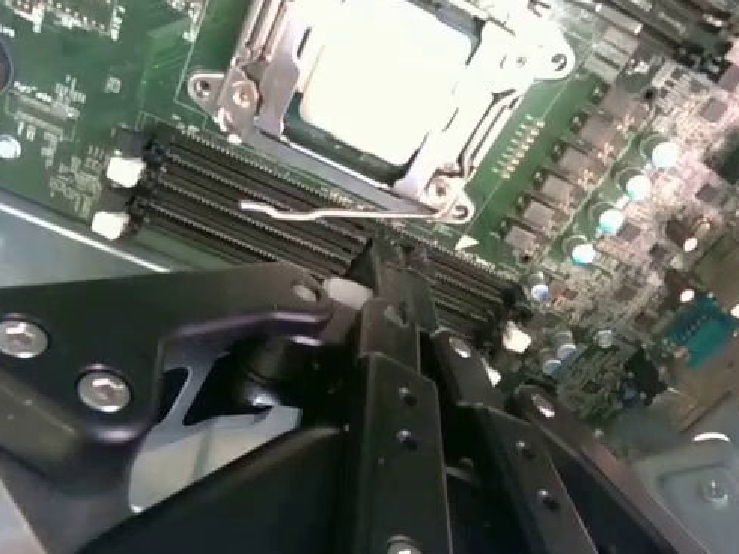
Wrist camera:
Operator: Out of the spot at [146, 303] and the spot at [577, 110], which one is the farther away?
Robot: spot at [577, 110]
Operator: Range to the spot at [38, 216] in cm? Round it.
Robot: 20
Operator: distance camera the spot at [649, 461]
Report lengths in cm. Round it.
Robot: 21
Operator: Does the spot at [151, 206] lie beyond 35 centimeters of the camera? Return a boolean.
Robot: false
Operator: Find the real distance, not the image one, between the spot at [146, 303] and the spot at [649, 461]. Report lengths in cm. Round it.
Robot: 19
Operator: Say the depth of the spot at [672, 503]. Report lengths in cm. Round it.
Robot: 20
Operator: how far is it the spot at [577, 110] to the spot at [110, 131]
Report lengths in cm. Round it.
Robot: 15
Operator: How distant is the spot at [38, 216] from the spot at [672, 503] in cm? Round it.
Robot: 23
